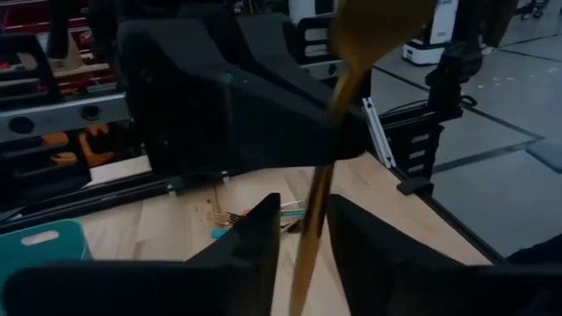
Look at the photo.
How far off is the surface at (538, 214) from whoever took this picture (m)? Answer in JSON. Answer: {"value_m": 1.46}
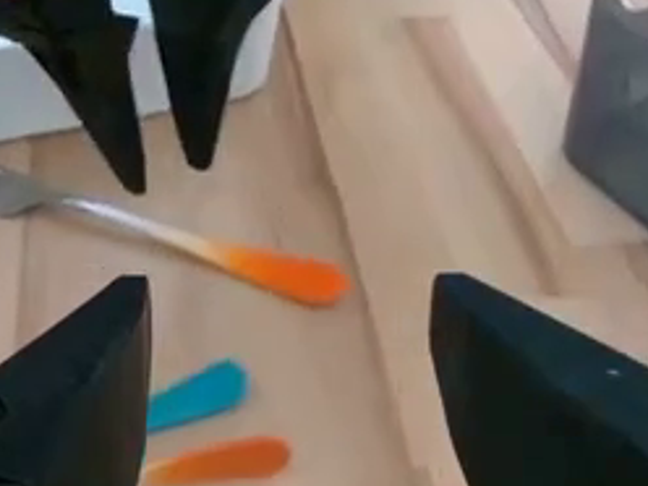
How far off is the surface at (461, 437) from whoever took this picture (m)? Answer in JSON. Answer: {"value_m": 0.10}
